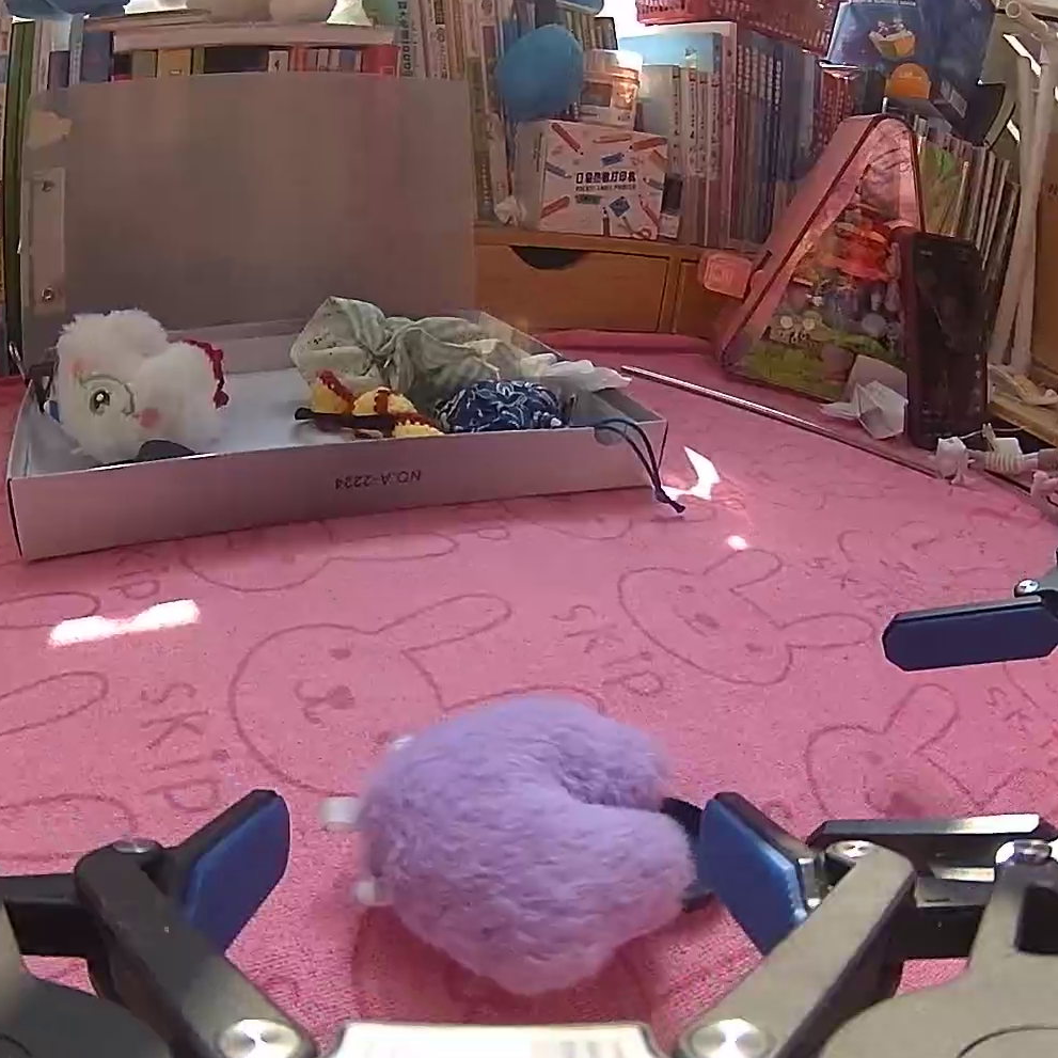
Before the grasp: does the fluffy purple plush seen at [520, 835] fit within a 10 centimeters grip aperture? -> Yep.
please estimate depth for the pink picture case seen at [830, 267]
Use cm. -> 54.1
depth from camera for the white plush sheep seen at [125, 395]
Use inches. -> 12.9
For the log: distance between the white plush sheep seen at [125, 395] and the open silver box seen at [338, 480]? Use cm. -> 11.6
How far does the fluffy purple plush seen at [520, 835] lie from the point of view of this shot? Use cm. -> 14.2
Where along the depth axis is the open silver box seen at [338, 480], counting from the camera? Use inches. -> 12.3
